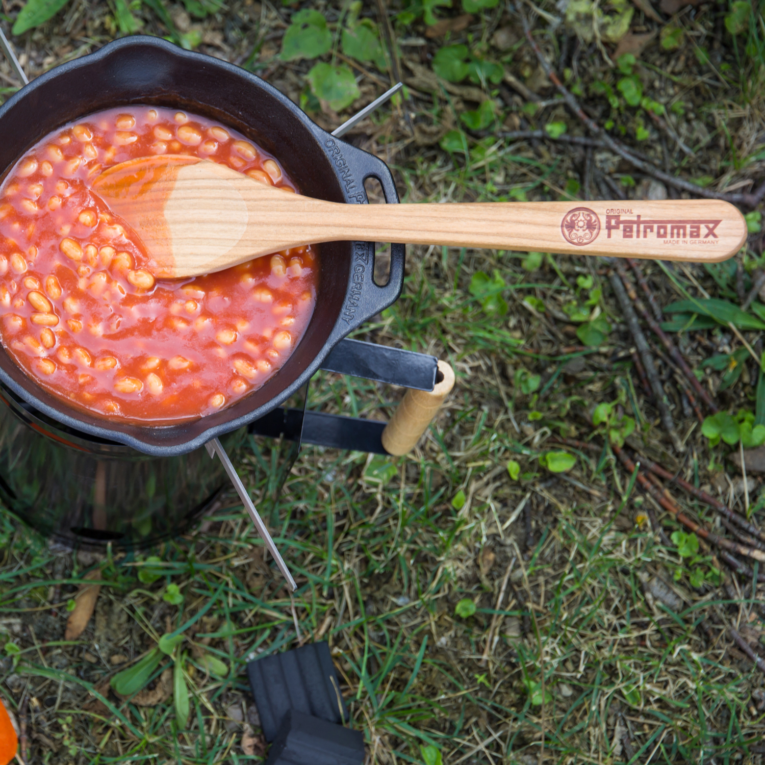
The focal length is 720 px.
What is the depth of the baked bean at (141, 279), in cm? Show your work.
Edges: (128, 271), (153, 286)
Physical span ~ 6.3 cm
Span in pixels = sqrt((153 - 128)**2 + (286 - 271)**2) = 29 px
Depth = focal length * physical span / span in pixels = 720 * 6.3 / 29 = 156.4 cm
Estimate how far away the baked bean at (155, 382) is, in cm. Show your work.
Edges: (150, 372), (157, 395)
Physical span ~ 5.2 cm
Span in pixels = sqrt((157 - 150)**2 + (395 - 372)**2) = 24 px
Depth = focal length * physical span / span in pixels = 720 * 5.2 / 24 = 156.0 cm
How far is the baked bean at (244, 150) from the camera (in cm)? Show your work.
Edges: (232, 143), (256, 156)
Physical span ~ 6.5 cm
Span in pixels = sqrt((256 - 232)**2 + (156 - 143)**2) = 27 px
Depth = focal length * physical span / span in pixels = 720 * 6.5 / 27 = 173.3 cm
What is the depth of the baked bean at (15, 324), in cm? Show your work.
Edges: (2, 323), (26, 323)
Physical span ~ 5.0 cm
Span in pixels = 26 - 2 = 24 px
Depth = focal length * physical span / span in pixels = 720 * 5.0 / 24 = 150.0 cm
